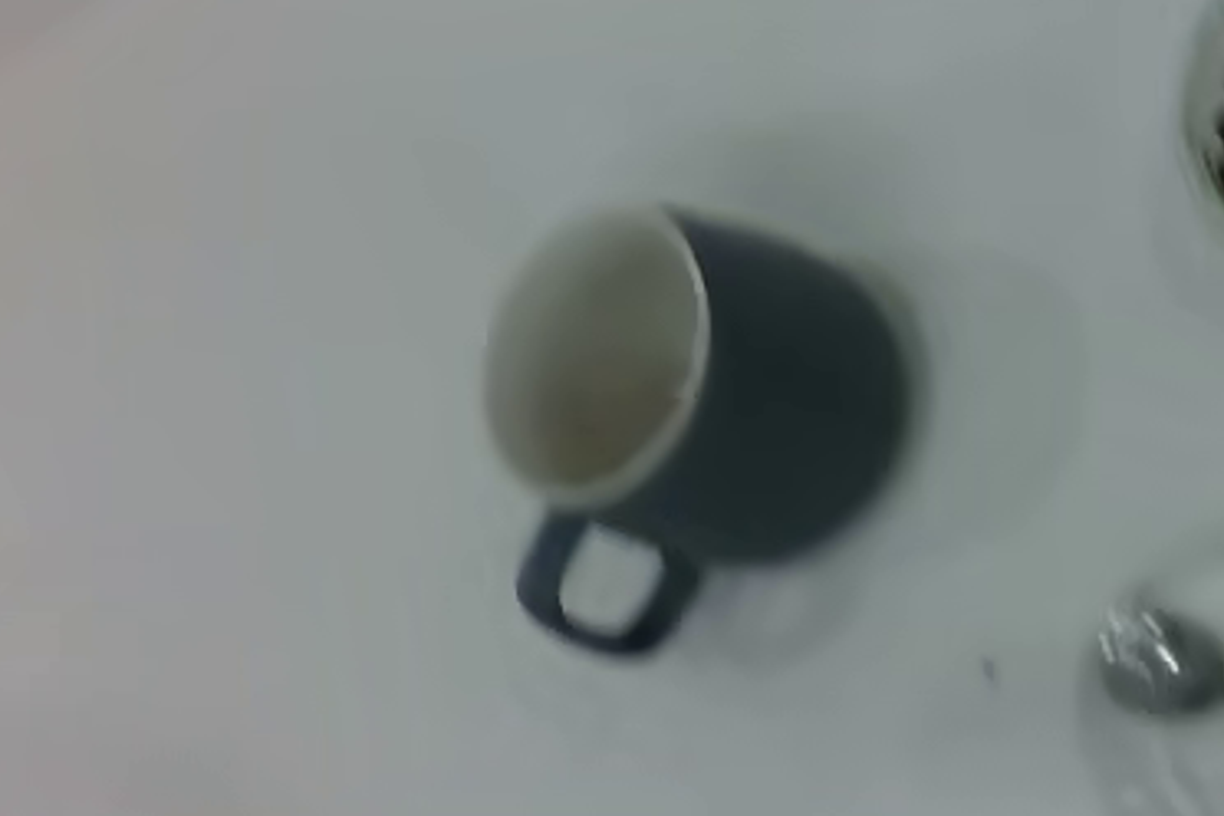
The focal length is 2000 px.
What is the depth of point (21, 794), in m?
0.752
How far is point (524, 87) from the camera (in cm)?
66.2
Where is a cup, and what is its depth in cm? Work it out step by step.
Pixel: (692, 380)
Opposite edges: (556, 232), (769, 561)
Span in the image = sqrt((769 - 556)**2 + (561 - 232)**2) = 392 px
True span ~ 10.1 cm
Depth = focal length * true span / span in the image = 2000 * 10.1 / 392 = 51.5 cm
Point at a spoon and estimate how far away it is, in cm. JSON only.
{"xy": [1159, 659], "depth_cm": 49.3}
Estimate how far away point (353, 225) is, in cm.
70.2
